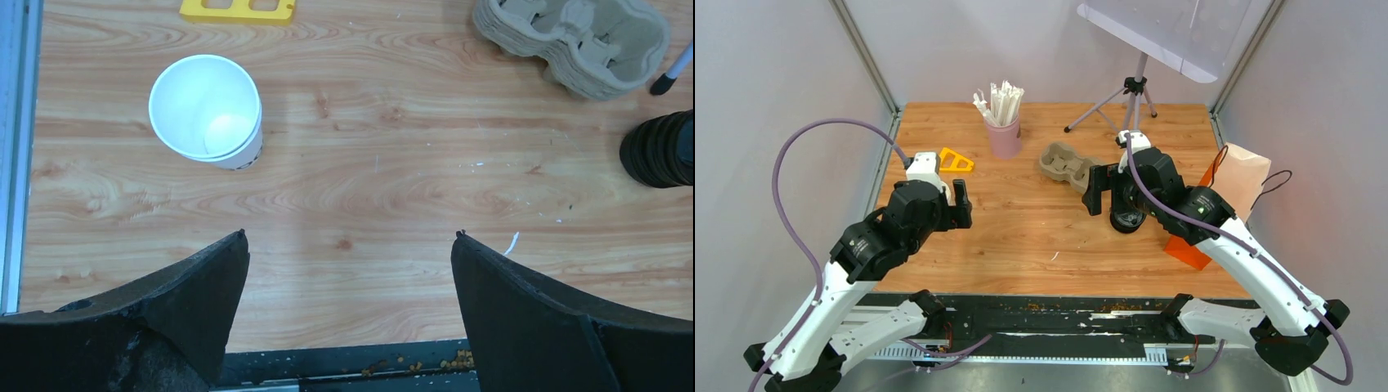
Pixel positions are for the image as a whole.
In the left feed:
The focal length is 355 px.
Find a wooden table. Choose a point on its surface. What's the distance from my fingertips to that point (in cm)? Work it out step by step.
Where the fingertips would meet: at (349, 240), depth: about 14.9 cm
Wooden table: at (367, 205), depth: about 42.4 cm
Ahead = object depth - fingertip depth = 42.4 - 14.9 = 27.5 cm
Right of the fingertips: about 1.9 cm
Down from the fingertips: about -1.0 cm
Distance = sqrt(ahead^2 + right^2 + down^2) = sqrt(27.5^2 + 1.9^2 + (-1.0)^2) = 27.6 cm
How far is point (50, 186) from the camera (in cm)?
38.7
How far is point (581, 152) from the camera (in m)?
0.46
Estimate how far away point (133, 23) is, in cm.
41.8
